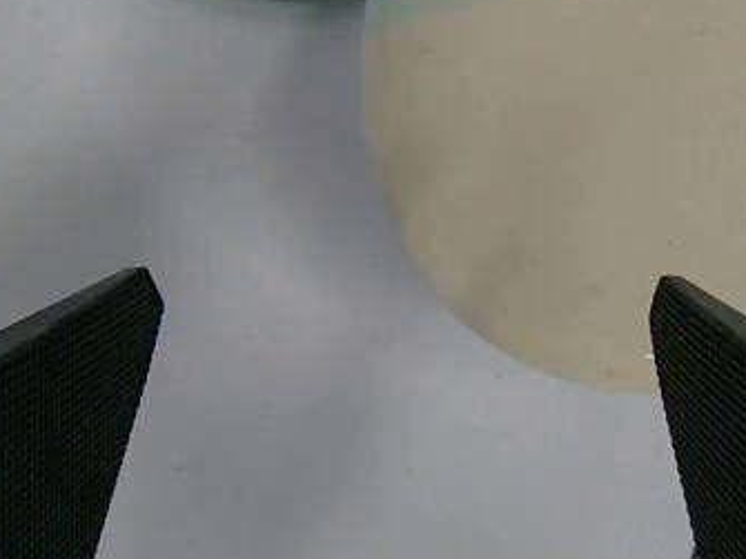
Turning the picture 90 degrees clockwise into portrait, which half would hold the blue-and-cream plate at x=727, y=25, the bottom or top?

bottom

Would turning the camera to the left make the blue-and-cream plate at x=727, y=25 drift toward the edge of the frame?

yes

